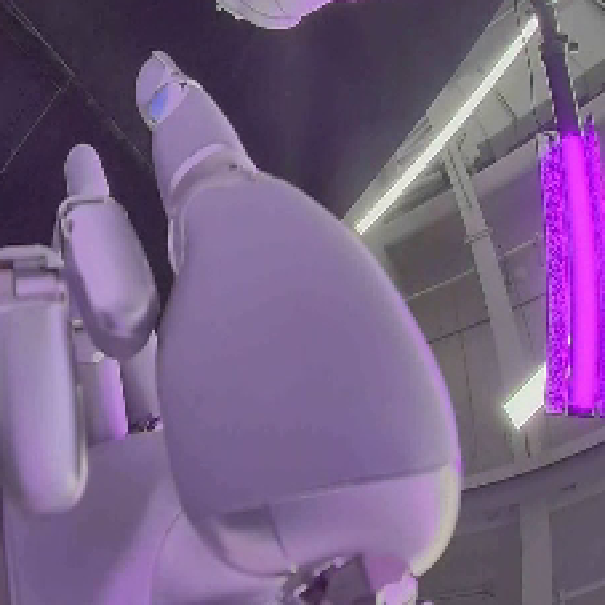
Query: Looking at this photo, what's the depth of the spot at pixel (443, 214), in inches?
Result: I'd estimate 119.5 in.
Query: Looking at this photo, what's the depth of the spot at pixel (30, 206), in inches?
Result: I'd estimate 25.2 in.
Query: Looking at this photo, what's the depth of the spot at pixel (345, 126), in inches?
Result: I'd estimate 49.3 in.
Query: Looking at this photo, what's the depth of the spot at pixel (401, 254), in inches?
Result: I'd estimate 127.6 in.
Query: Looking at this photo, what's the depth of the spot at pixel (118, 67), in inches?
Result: I'd estimate 31.5 in.
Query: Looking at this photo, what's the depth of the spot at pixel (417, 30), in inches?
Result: I'd estimate 44.4 in.
